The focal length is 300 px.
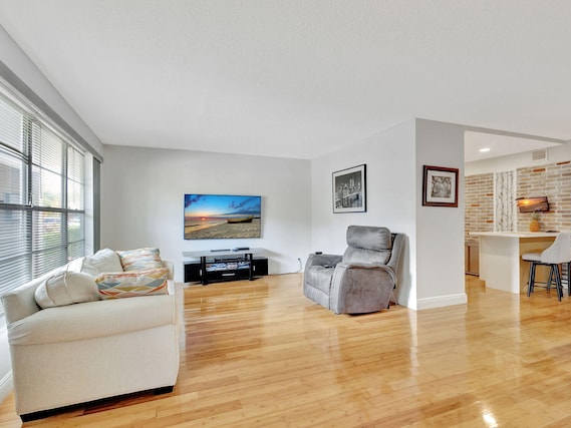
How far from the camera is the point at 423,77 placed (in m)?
2.50

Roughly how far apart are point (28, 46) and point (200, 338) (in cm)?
257

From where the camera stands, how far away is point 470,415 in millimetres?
1648

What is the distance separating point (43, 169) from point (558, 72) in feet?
14.7

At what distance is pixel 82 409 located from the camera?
67.0 inches

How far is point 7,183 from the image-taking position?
6.77ft

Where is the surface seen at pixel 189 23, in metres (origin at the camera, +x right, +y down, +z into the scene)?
(-0.59, -1.16, 1.80)

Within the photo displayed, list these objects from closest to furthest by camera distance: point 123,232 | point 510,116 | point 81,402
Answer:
point 81,402 → point 510,116 → point 123,232

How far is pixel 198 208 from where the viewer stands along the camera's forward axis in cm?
517

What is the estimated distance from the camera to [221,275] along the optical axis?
500cm

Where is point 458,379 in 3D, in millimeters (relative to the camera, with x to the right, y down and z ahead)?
(1156, 1110, 2015)

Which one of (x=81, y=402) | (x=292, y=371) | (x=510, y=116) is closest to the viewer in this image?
(x=81, y=402)

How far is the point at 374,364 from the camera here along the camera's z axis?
222 centimetres

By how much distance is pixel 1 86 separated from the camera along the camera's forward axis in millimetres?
1860

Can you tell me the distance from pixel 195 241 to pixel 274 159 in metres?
2.14

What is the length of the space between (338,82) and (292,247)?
12.3ft

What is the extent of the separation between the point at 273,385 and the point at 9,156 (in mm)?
2445

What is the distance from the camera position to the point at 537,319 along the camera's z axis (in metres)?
3.20

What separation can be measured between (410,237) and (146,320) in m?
3.00

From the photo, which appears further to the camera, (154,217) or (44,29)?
(154,217)

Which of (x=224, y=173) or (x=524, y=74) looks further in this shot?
(x=224, y=173)

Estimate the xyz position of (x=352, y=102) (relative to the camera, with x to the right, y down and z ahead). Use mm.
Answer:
(685, -1140, 3054)

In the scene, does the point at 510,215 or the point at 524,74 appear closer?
the point at 524,74
